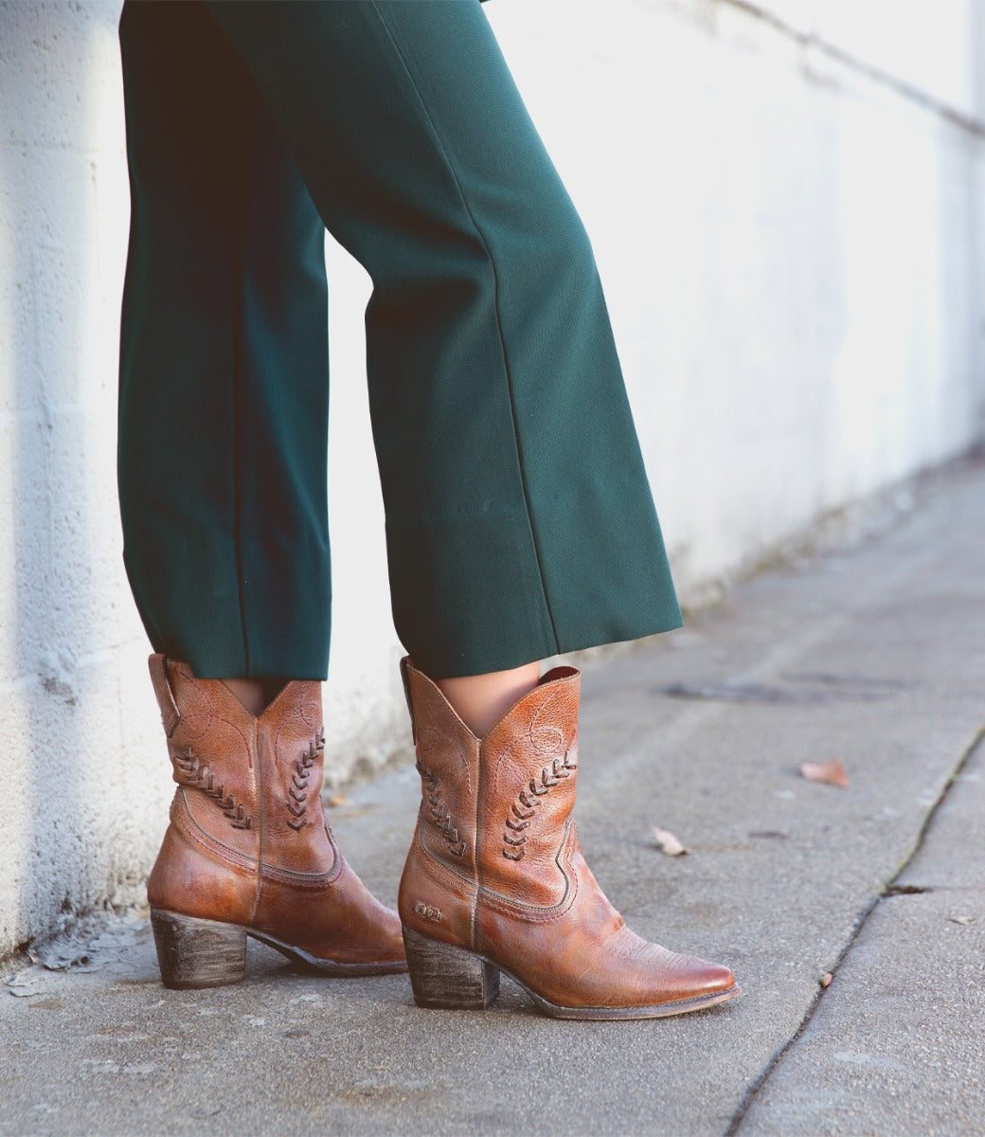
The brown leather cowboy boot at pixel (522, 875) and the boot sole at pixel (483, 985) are 0.11 m apart.
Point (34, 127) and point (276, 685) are 0.56 m apart.
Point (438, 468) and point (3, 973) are 0.63 m apart.
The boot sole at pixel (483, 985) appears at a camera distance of 1.86 m.
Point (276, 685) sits 1.97 m from the camera.
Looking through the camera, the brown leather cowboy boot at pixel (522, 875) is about 1.82 m away.
